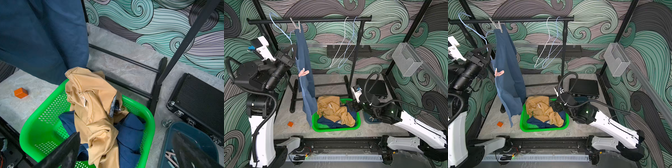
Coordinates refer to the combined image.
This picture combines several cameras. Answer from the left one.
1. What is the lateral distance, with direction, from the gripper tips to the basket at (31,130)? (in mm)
292 left
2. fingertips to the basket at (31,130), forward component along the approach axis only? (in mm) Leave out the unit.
136
